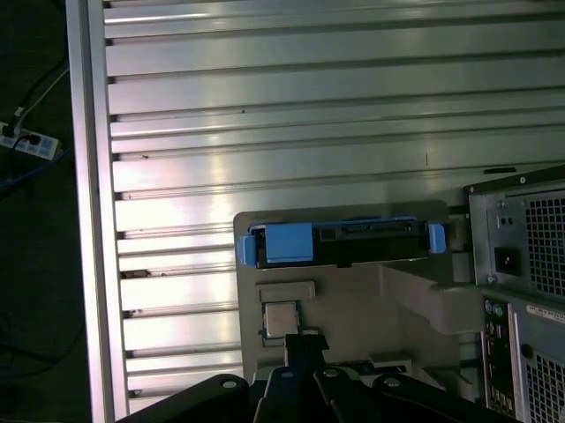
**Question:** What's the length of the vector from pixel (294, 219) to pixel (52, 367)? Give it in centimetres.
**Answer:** I get 122 cm.

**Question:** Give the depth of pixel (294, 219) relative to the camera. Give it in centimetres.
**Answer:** Approximately 35 cm.

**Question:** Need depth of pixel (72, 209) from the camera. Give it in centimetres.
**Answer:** Around 117 cm.

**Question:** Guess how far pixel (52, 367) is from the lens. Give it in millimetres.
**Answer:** The camera is 1152 mm from pixel (52, 367).

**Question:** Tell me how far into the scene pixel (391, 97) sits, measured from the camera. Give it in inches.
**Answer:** Its depth is about 14 in.

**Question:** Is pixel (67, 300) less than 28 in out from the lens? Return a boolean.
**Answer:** false

